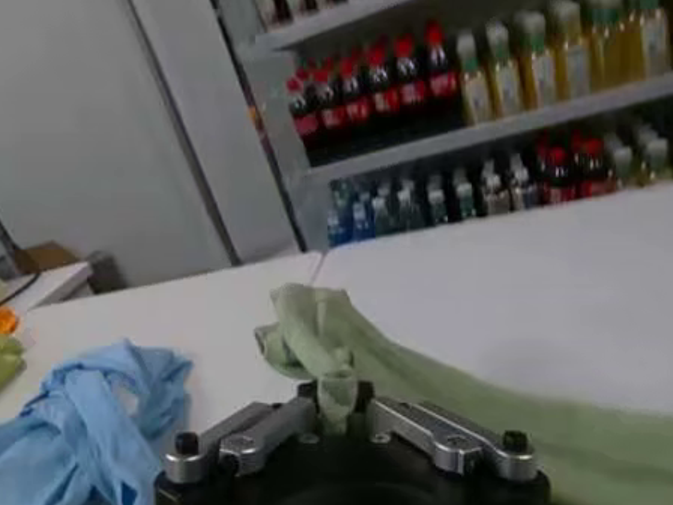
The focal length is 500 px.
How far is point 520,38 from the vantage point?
3.854ft

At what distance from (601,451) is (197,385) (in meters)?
0.348

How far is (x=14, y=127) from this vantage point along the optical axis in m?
2.144

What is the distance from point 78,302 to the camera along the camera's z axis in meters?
0.787

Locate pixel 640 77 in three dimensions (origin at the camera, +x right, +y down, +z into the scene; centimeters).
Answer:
(66.5, -38.2, 113.8)

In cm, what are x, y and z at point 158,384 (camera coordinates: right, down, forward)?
(-17.2, 12.7, 46.3)

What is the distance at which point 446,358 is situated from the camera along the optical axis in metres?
0.408

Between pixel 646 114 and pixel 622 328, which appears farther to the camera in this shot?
pixel 646 114

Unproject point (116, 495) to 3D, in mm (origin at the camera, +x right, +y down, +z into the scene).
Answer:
(-163, 179, 348)

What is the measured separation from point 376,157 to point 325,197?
260mm

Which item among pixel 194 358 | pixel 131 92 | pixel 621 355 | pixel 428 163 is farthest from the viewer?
pixel 131 92

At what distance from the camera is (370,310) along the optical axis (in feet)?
1.655

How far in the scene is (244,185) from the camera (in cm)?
211.8

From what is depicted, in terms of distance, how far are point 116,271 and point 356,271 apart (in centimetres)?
215.3

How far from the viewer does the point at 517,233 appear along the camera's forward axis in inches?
21.58

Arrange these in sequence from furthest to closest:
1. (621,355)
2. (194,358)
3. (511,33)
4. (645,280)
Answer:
(511,33) → (194,358) → (645,280) → (621,355)

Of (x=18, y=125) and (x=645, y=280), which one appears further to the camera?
(x=18, y=125)

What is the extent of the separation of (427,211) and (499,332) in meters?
1.000

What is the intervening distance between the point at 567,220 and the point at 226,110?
1.681 m

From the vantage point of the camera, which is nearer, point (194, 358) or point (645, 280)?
point (645, 280)

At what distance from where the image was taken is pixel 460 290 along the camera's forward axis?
487 mm

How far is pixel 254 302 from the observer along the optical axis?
59.4 cm

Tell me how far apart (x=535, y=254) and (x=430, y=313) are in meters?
0.126
